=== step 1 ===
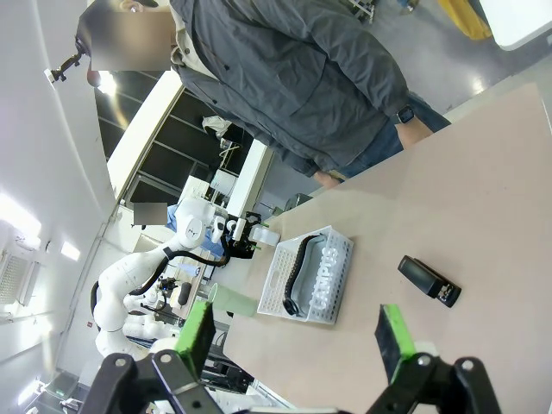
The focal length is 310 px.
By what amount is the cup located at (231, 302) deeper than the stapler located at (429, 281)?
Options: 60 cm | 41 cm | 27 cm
60 cm

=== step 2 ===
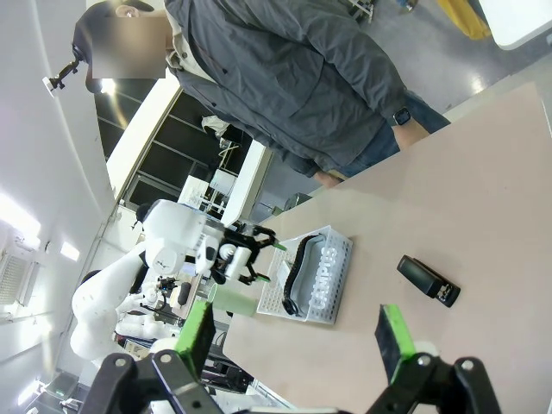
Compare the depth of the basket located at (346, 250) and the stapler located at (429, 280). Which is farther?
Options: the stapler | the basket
the basket

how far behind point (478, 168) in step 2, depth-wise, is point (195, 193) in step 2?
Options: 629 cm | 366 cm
366 cm

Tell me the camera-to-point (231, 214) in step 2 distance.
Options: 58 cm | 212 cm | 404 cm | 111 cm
212 cm

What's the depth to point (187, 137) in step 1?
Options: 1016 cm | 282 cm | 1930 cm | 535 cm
535 cm

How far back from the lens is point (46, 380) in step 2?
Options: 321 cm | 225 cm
321 cm

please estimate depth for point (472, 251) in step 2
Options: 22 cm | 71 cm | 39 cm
39 cm

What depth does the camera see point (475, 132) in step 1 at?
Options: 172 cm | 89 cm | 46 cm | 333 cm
46 cm

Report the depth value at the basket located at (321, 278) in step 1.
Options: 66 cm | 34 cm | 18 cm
66 cm

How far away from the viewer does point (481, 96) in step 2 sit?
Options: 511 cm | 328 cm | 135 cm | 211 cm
135 cm

